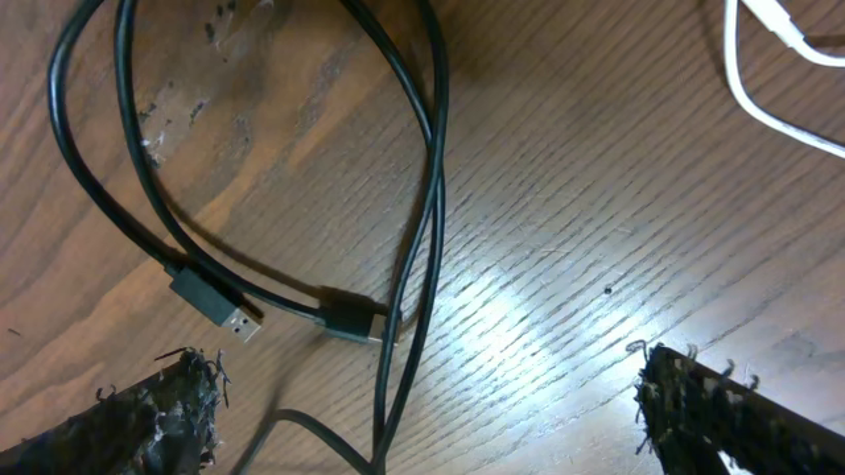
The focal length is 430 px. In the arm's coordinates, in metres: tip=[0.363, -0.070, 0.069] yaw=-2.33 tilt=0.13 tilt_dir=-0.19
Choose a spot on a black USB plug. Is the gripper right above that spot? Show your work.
Black USB plug: at (225, 309)
Where the gripper would land: (433, 265)
Gap right in the picture ≈ -0.086 m
Gap up in the picture ≈ -0.022 m
Picture right, in the arm's axes = (cos(yaw), sin(yaw)) = (cos(-2.33), sin(-2.33)) = (-0.688, -0.725)
Picture up, in the arm's axes = (-sin(yaw), cos(yaw)) = (0.725, -0.688)
Move = gap right * picture right + gap up * picture up = -0.086 * (-0.688, -0.725) + (-0.022) * (0.725, -0.688) = (0.043, 0.077) m
New position = tip + move = (0.363, -0.070) + (0.043, 0.077) = (0.406, 0.007) m
Length of the move = sqrt(0.043^2 + 0.077^2) = 0.088 m
Lined up (within 0.02 m)? 0.088 >= 0.02, so no
